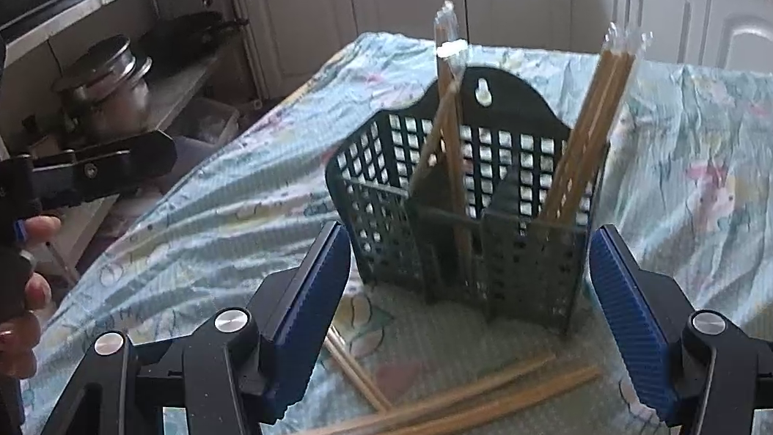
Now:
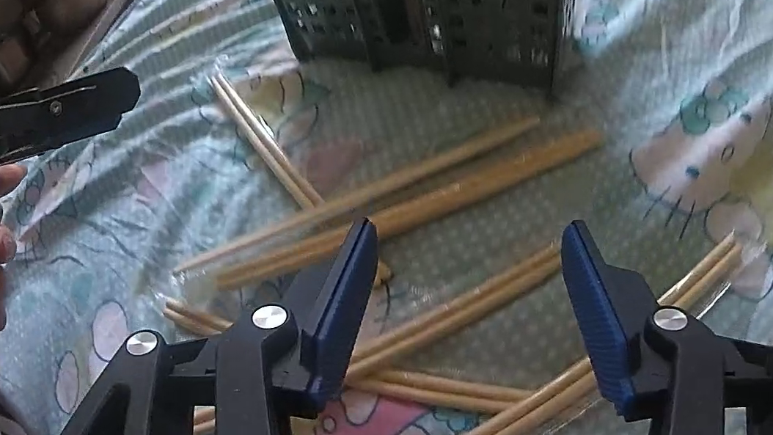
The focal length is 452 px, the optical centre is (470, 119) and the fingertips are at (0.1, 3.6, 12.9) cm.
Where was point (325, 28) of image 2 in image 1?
[390, 264]
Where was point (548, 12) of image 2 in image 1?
[571, 273]
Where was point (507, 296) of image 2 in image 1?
out of view
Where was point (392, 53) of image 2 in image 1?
[444, 293]
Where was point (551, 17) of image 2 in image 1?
[572, 277]
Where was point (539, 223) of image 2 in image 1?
[550, 431]
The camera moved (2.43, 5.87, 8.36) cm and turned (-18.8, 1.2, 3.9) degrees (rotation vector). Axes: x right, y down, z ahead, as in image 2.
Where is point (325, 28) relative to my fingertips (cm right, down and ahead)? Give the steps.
In image 1: (390, 264)
Lens distortion: too large to triangulate
Estimated depth ≈ 26.0 cm
Right of the camera ≈ -8.8 cm
Down from the camera ≈ -5.5 cm
Offset = (right, down, depth) - fingertips = (-8.8, -5.5, 26.0) - (0.1, 3.6, 12.9) = (-8.9, -9.1, 13.1) cm
Between the fingers? no
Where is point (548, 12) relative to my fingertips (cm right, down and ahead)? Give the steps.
In image 1: (571, 273)
Lens distortion: too large to triangulate
Estimated depth ≈ 19.9 cm
Right of the camera ≈ 3.5 cm
Down from the camera ≈ -4.9 cm
Offset = (right, down, depth) - fingertips = (3.5, -4.9, 19.9) - (0.1, 3.6, 12.9) = (3.4, -8.5, 7.0) cm
Between the fingers? no
